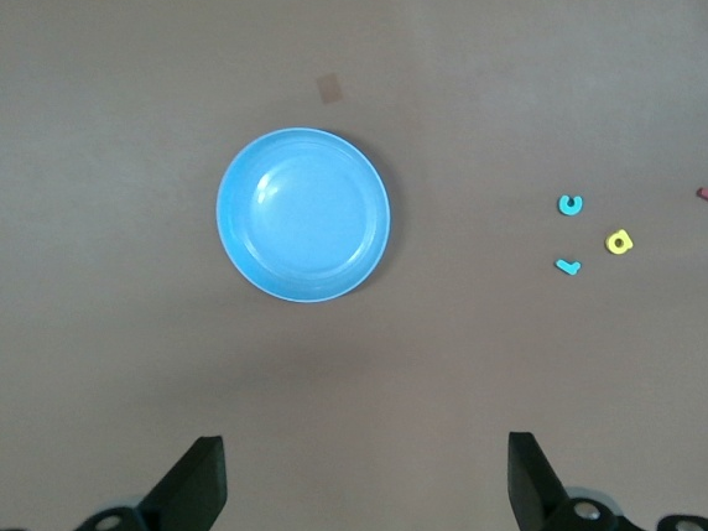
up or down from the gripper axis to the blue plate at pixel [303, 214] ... up
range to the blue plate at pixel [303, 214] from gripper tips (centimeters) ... 42.6
